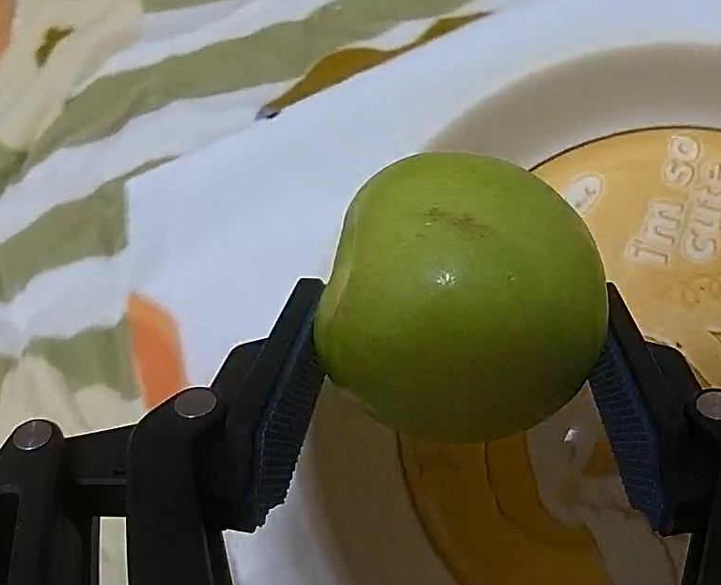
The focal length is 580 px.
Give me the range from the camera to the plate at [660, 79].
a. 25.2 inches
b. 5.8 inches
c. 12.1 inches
b
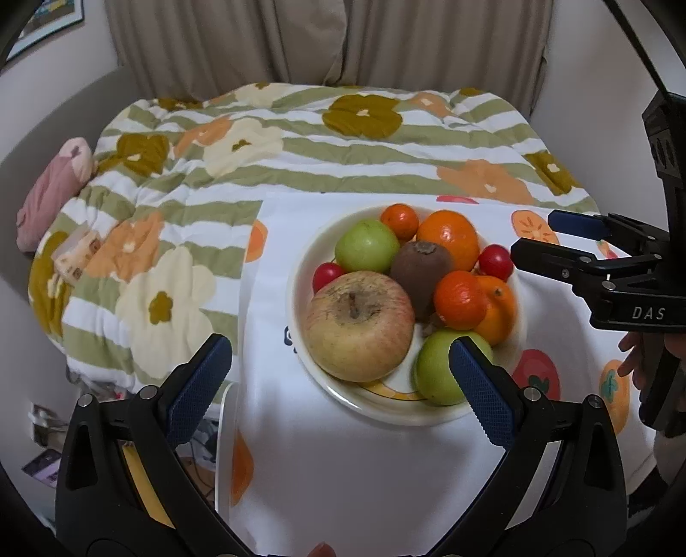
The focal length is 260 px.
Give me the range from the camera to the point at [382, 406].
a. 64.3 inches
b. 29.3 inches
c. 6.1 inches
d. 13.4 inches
c
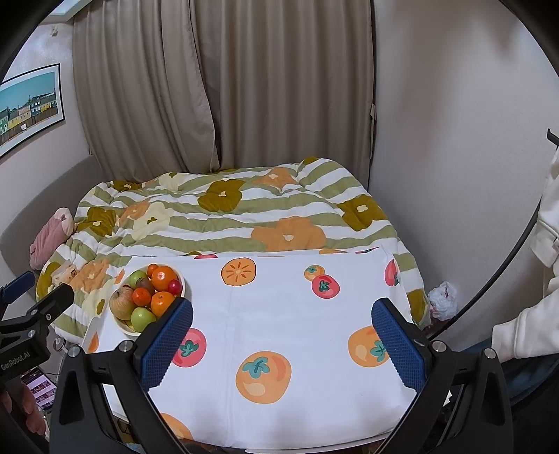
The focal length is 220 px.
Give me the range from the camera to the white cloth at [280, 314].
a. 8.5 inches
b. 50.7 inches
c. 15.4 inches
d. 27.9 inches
c
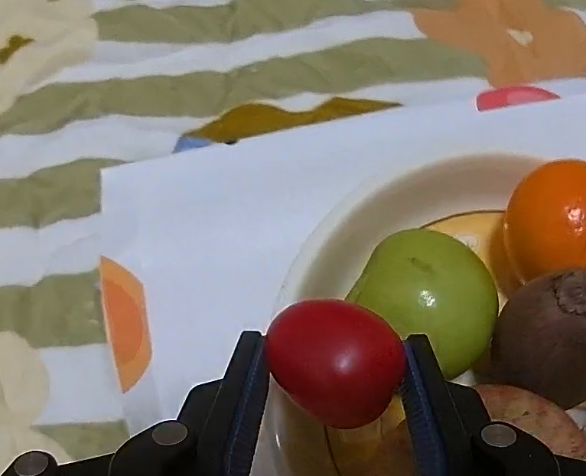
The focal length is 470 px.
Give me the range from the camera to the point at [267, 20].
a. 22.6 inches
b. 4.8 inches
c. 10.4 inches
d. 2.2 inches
a
